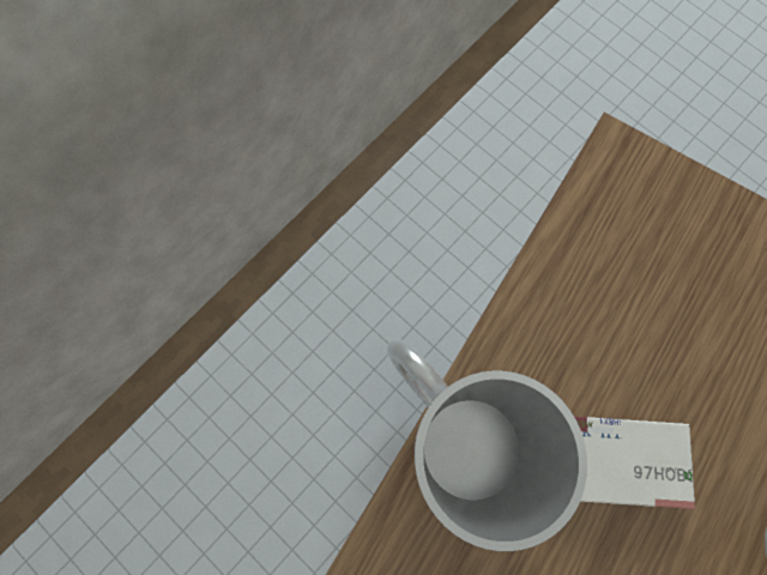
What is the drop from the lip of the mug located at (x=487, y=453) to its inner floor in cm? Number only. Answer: 8
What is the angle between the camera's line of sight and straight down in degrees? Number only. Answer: 14
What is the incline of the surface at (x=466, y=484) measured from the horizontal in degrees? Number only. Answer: 0
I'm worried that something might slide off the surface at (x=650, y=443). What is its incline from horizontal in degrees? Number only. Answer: 0
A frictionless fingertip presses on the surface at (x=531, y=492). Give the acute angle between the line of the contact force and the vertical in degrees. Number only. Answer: 85
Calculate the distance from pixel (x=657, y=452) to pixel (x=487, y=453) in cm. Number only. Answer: 9
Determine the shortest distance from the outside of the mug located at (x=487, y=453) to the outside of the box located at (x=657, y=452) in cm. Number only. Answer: 2
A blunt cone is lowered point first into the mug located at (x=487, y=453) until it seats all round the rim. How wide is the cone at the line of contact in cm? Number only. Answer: 7
